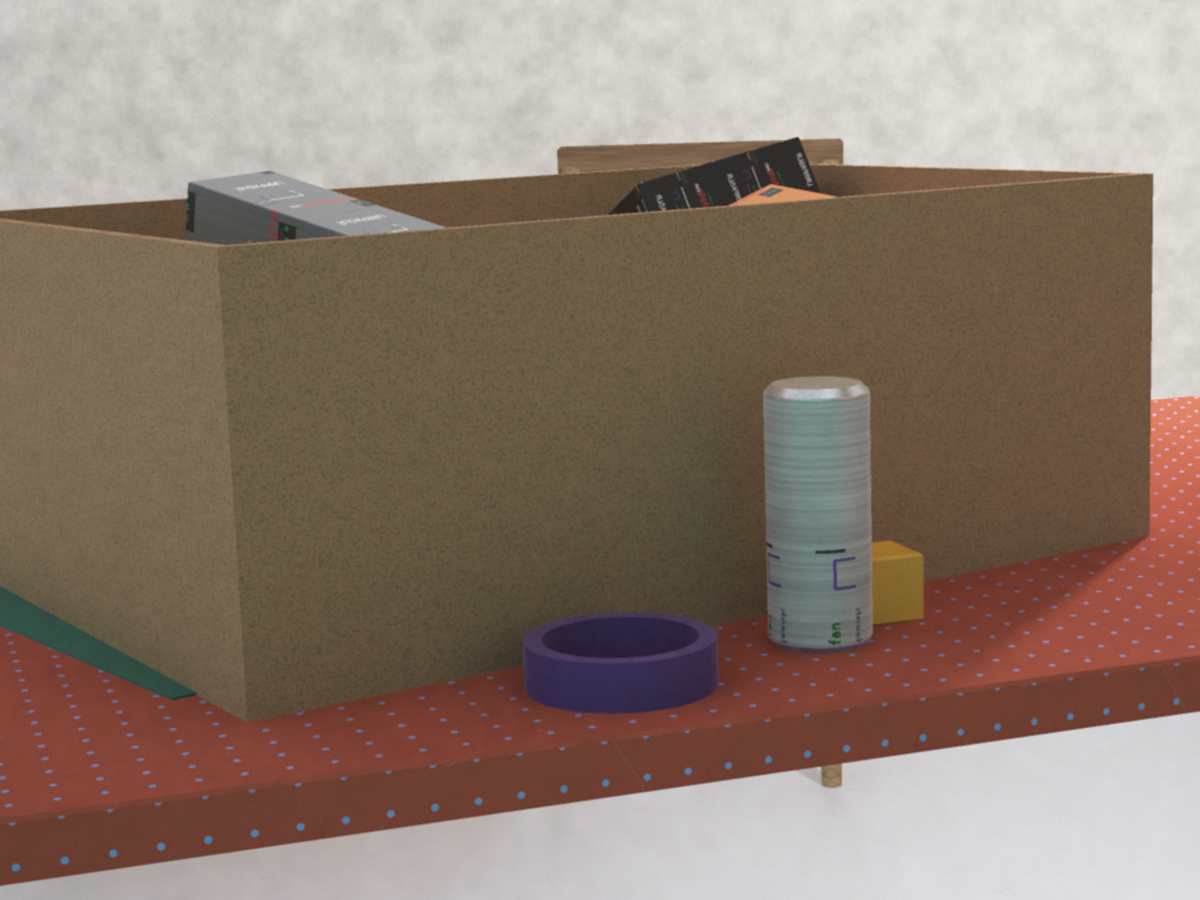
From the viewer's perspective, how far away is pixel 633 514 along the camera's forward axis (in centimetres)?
111.5

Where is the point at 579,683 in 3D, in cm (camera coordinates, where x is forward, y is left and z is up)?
(100.5, 0.9, -10.8)

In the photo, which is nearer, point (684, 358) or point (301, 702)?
point (301, 702)

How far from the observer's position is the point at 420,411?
1.039m

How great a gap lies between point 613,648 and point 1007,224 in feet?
1.155

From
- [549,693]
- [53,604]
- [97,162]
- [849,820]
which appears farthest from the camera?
[97,162]

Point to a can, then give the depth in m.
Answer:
[818, 514], 1.075 m

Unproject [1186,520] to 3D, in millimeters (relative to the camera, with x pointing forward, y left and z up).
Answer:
(1371, -369, -44)

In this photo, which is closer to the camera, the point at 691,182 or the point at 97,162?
the point at 691,182

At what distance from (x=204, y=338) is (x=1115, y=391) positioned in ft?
1.890

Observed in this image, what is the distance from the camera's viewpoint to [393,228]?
48.97 inches

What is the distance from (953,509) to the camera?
1239mm

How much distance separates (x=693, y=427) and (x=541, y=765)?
0.239 meters

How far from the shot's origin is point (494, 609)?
1076mm

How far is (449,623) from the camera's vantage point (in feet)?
3.486

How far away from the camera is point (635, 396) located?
1.107 meters

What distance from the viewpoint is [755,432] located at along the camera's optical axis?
3.782 feet

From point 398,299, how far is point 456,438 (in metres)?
0.075
